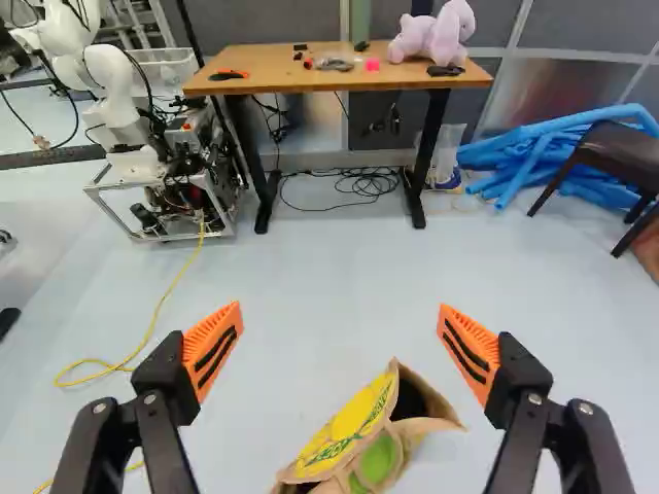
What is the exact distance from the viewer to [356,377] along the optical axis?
91.0 cm

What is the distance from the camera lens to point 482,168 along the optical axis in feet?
5.42

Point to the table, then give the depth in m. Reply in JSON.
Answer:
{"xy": [269, 64], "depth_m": 0.943}

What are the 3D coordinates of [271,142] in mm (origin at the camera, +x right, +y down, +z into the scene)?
(-405, -702, 1487)

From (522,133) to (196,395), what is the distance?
177.0cm

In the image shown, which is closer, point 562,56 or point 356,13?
point 356,13

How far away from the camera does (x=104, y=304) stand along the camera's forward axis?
112.9cm

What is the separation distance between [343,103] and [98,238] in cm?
159.6

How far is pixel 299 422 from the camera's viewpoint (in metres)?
0.83

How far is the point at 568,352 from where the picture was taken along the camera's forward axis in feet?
3.11

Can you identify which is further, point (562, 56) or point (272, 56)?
point (562, 56)

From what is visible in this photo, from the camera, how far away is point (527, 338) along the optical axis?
988 millimetres

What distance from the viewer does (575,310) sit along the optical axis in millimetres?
1057

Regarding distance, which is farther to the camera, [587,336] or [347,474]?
[587,336]

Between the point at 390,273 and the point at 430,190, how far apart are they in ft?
2.33

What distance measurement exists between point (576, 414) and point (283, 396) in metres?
0.94

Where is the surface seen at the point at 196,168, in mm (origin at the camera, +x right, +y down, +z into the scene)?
(-604, -384, 1043)

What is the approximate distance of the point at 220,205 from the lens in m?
1.13
